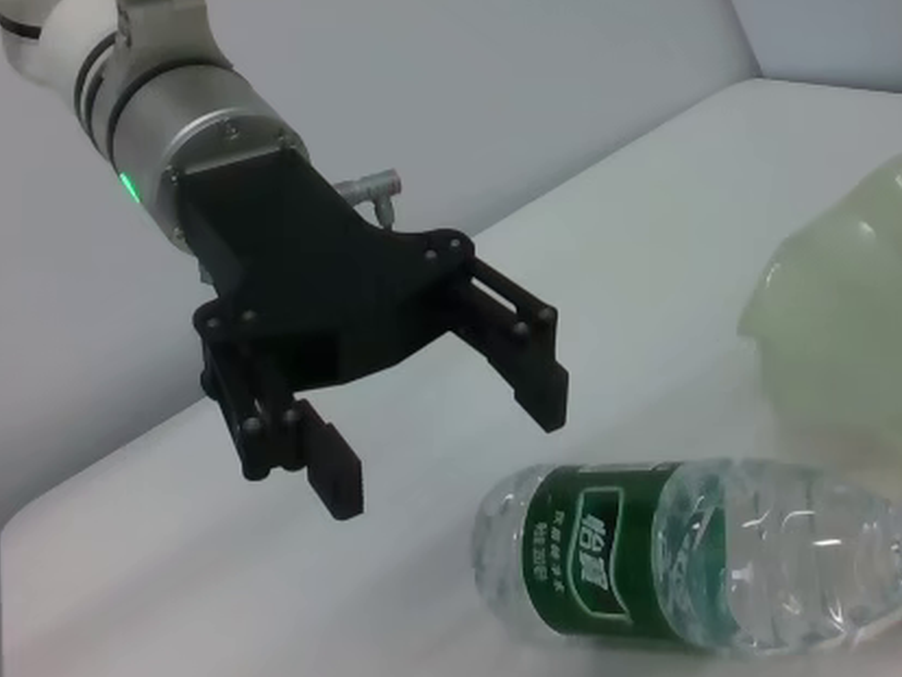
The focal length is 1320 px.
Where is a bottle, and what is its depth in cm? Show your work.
Pixel: (728, 551)
Edges: (730, 652), (742, 459)
Span in the image = √((742 - 730)² + (652 - 459)²) = 193 px
Physical span ≈ 6.1 cm
Depth = focal length · physical span / span in the image = 1320 · 6.1 / 193 = 41.7 cm
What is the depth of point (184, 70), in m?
0.44
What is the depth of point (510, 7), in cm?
91.8
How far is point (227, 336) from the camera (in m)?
0.35
